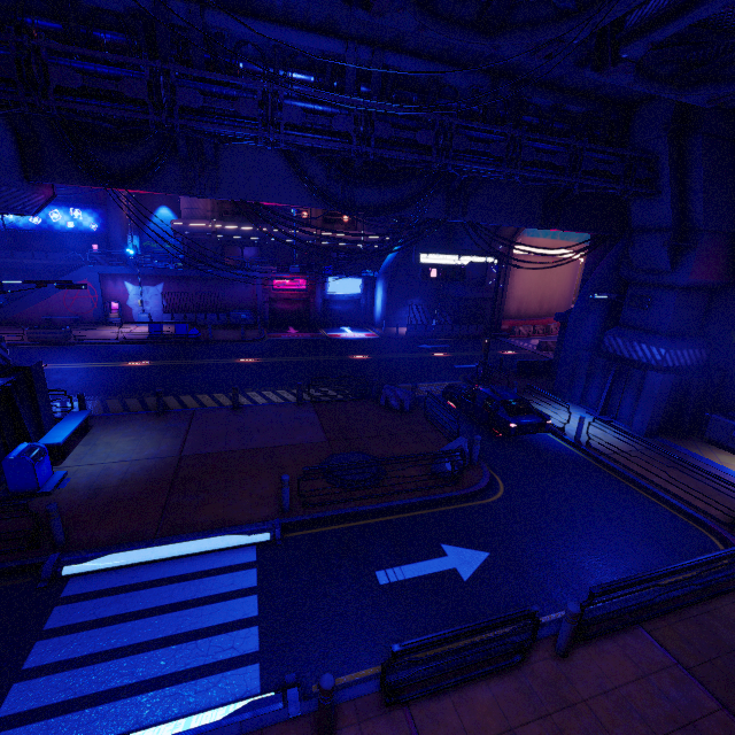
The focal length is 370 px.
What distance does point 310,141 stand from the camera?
9914 mm

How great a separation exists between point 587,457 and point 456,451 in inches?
255

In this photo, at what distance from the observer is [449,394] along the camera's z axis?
17.3 m

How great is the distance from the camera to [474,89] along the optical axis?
12.3m

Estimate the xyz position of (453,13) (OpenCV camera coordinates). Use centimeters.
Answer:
(188, -780, 809)

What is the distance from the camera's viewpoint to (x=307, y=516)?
32.1ft

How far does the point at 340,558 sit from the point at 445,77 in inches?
574

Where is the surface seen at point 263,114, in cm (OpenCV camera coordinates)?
(-273, -664, 964)

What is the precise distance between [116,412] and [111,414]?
588mm

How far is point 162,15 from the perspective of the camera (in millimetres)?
9352

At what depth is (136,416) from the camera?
14781 millimetres

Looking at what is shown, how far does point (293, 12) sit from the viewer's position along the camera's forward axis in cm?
965

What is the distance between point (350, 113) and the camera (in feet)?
33.6

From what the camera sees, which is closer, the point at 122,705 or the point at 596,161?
the point at 122,705

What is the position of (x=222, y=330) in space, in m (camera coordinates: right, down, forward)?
(-12.15, -3.12, 30.73)

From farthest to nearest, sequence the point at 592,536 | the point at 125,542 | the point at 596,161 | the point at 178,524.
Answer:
1. the point at 596,161
2. the point at 592,536
3. the point at 178,524
4. the point at 125,542

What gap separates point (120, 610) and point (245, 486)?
4.04 m

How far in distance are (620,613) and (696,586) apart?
2.04 meters

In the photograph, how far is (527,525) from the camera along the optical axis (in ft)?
33.4

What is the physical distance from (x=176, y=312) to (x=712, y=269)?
34.6 m

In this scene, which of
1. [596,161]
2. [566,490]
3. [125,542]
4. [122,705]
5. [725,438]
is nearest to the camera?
[122,705]

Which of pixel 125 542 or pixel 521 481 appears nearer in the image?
pixel 125 542
